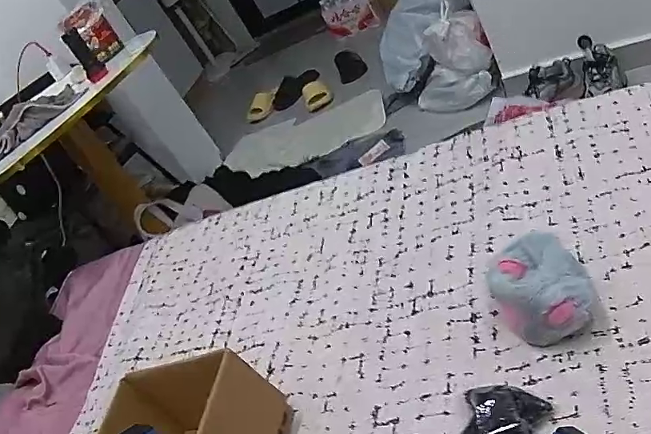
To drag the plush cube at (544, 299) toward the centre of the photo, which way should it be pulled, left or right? left
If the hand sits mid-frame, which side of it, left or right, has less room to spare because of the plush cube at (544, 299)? right
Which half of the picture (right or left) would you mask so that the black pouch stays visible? left
